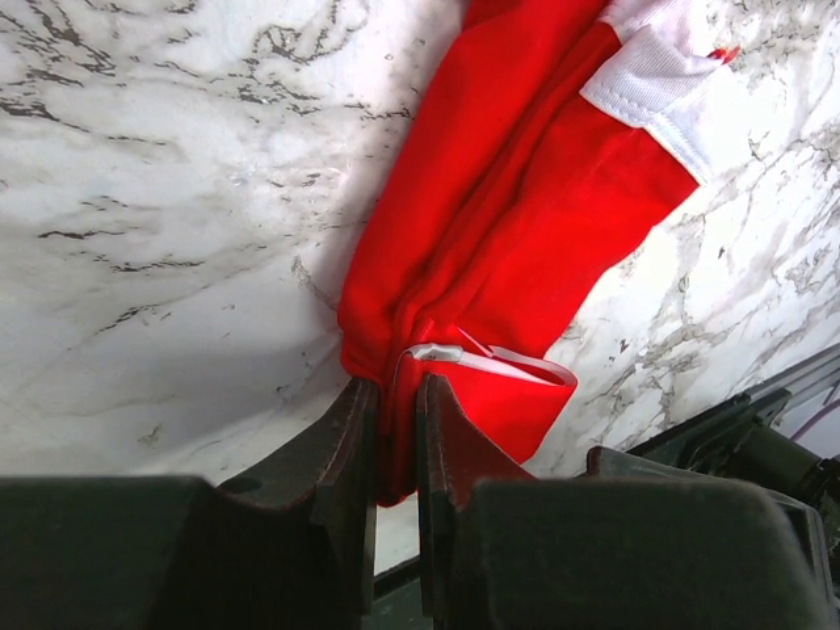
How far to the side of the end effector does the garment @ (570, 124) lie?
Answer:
Roughly 4.6cm to the right for the garment @ (570, 124).
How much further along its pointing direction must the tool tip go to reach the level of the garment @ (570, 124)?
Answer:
Looks like 4.8cm.
